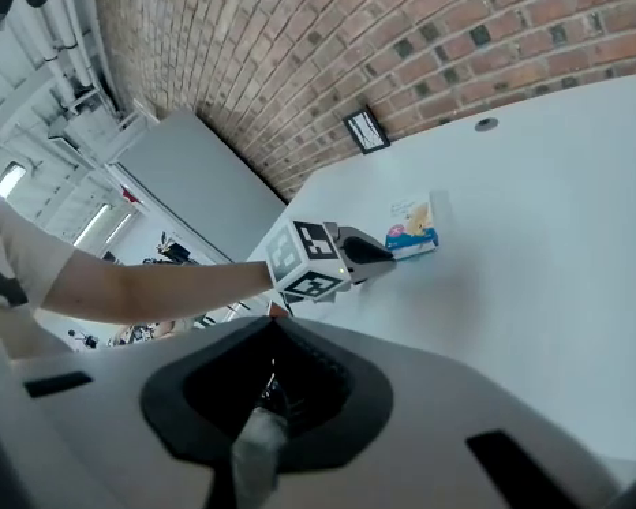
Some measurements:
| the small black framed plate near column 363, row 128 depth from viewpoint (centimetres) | 61.9 |
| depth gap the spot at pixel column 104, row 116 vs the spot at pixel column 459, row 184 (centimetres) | 81.5 |
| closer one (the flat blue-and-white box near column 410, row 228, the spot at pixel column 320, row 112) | flat blue-and-white box near column 410, row 228 |
